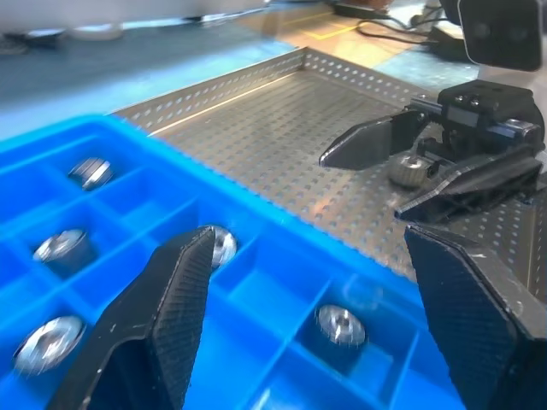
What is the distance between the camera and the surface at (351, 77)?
553 millimeters
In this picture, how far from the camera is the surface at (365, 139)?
198 millimeters
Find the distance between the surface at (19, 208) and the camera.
238 millimeters
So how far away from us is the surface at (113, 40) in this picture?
579 millimeters
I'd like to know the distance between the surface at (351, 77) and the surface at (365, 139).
403 millimeters
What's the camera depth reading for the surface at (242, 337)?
189 millimeters
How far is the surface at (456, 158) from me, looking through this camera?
203 millimeters
